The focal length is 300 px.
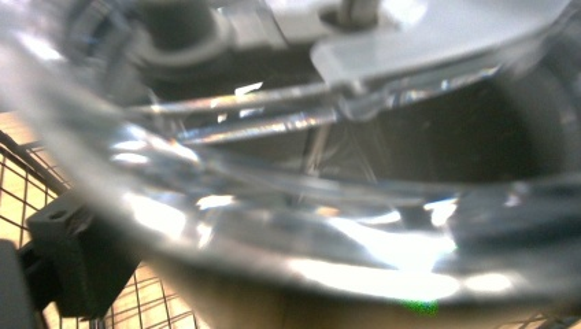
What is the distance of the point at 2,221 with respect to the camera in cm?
19.1
